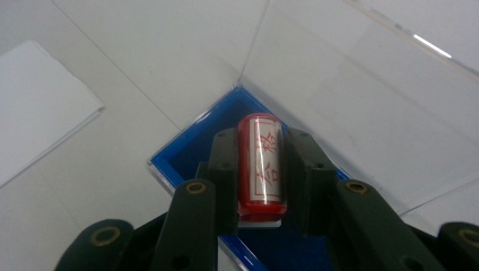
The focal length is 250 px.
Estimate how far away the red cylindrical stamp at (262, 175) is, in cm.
9.6
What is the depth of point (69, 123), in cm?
18.6
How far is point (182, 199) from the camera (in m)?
0.065
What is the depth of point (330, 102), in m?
0.196
